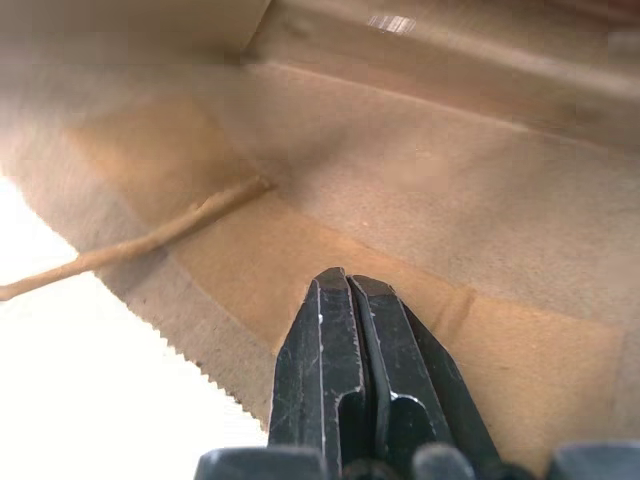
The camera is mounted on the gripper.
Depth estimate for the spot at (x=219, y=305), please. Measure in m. 0.103 meters.
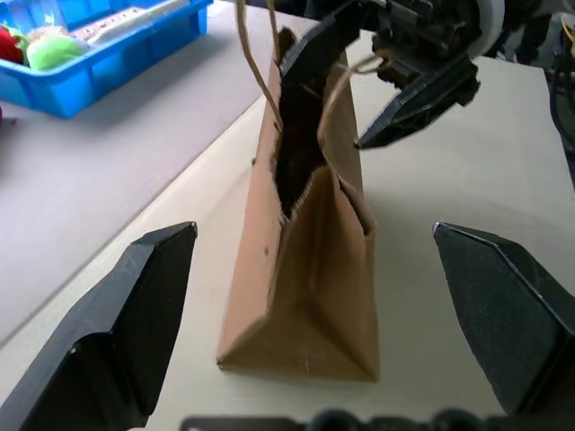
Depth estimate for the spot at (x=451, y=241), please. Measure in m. 0.096 meters.
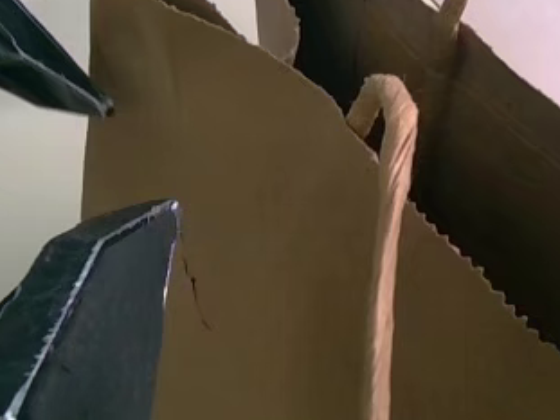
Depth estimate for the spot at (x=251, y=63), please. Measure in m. 0.121 meters.
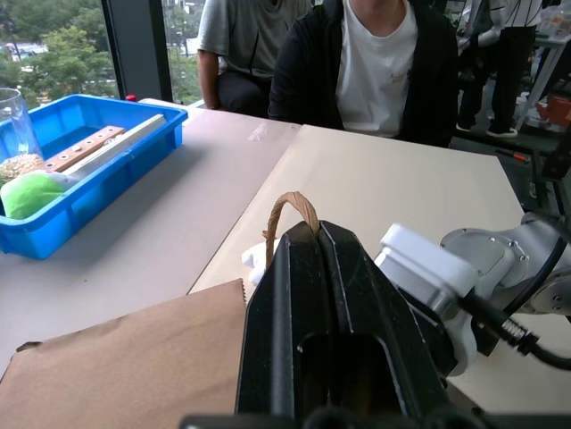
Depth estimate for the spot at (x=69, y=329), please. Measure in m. 0.316 meters.
